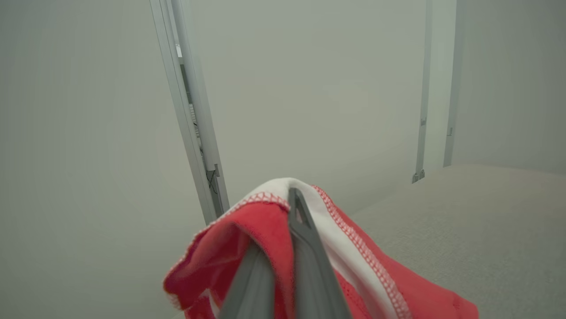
Between the spot at (x=474, y=63) and the spot at (x=91, y=42), the nearer to the camera turns out to be the spot at (x=91, y=42).
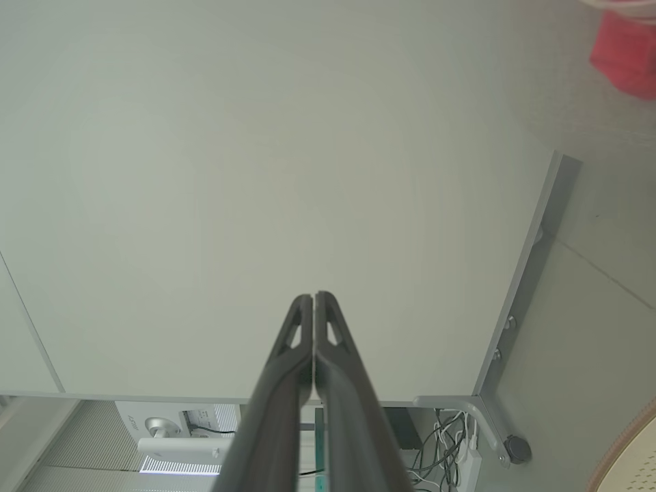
Between the red cloth seen at (x=653, y=62) and the spot at (x=464, y=255), the nearer to the camera turns out to be the red cloth seen at (x=653, y=62).
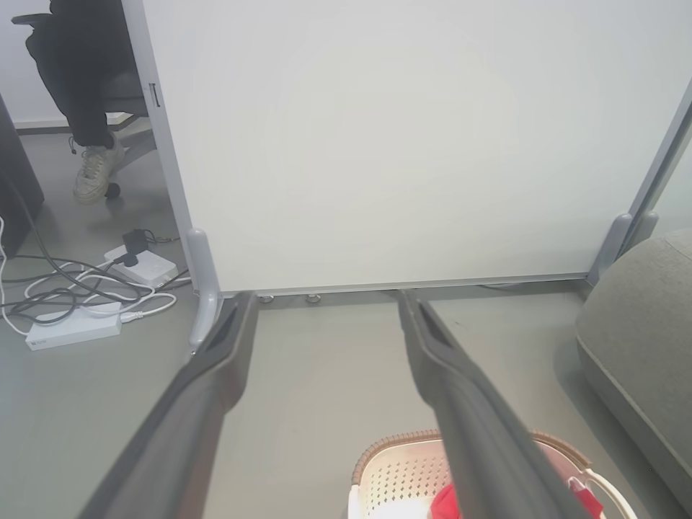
Between the spot at (x=30, y=153) and the spot at (x=385, y=160), the nearer to the camera turns out to be the spot at (x=385, y=160).
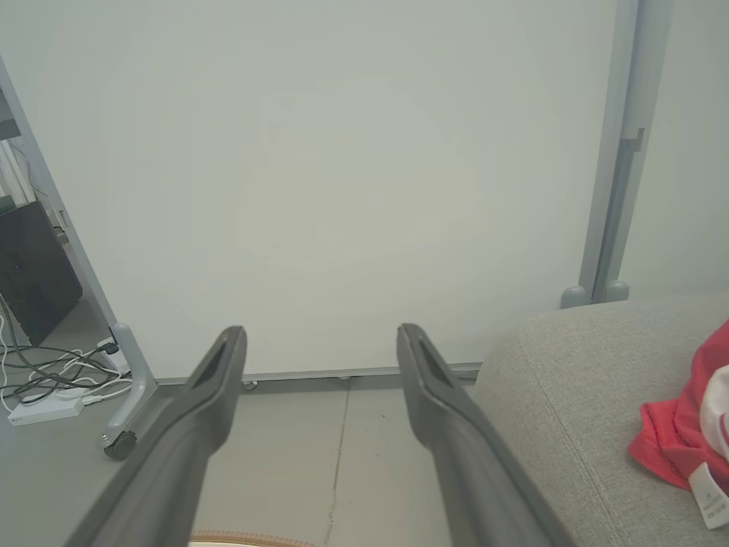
Between the grey seat seen at (x=575, y=395) and the spot at (x=341, y=315), the nearer to the camera turns out to be the grey seat seen at (x=575, y=395).
